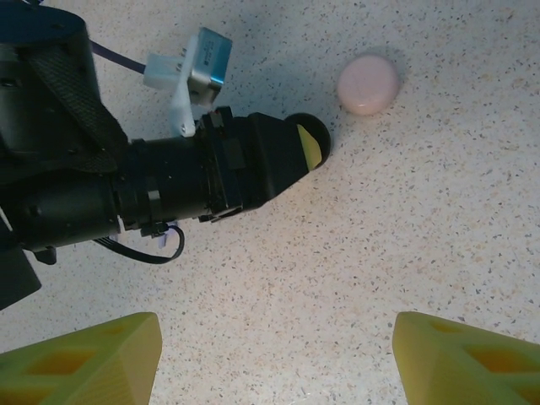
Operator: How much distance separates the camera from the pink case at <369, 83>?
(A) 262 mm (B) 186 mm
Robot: (A)
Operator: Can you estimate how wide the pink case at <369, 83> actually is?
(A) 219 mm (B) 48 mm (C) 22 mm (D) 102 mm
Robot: (B)
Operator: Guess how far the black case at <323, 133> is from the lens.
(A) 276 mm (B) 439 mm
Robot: (A)
